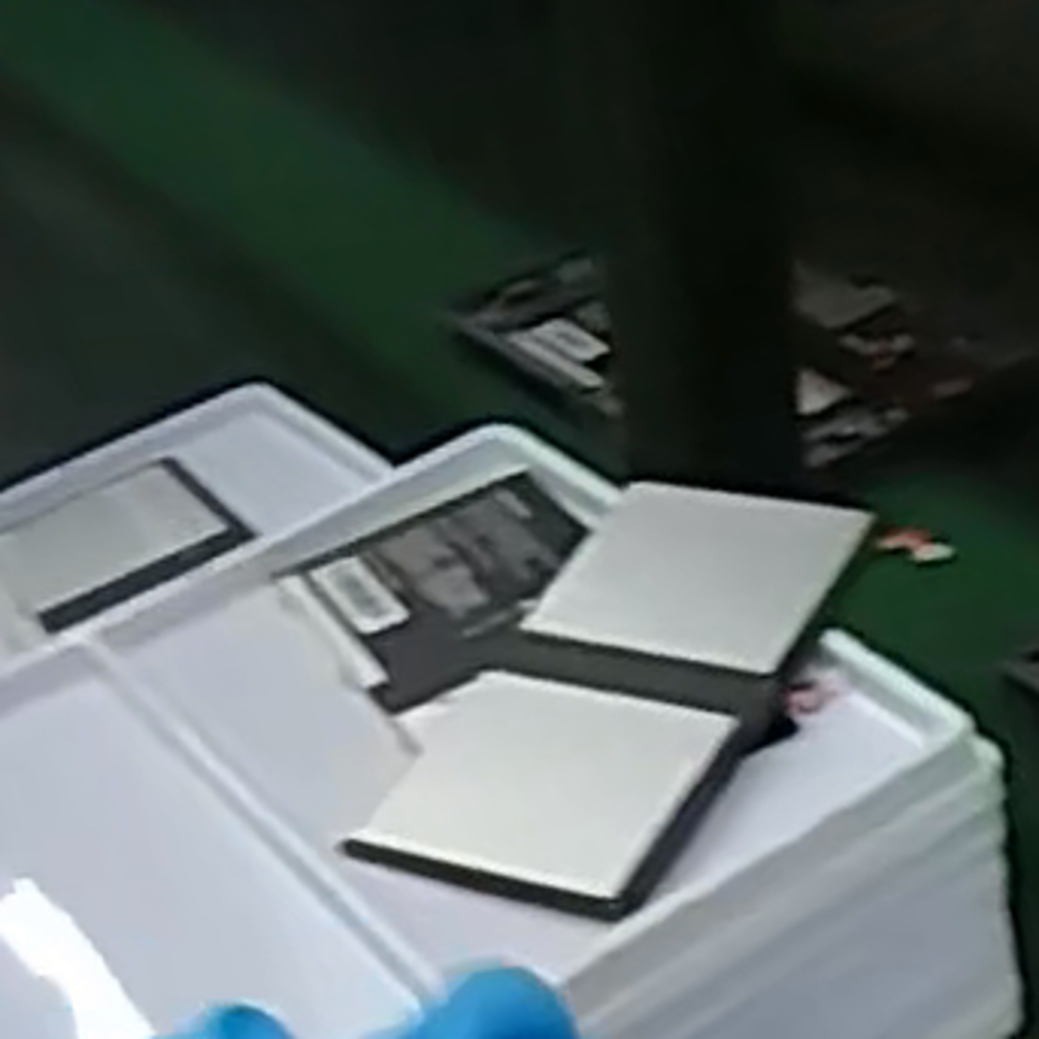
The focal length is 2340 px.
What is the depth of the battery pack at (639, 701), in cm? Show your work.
Edge pixels: (347, 852), (870, 518)
Physical size: about 17.8 cm
Apparent size = sqrt((870 - 347)^2 + (852 - 518)^2) = 621 px
Depth = focal length * physical size / apparent size = 2340 * 17.8 / 621 = 67.1 cm
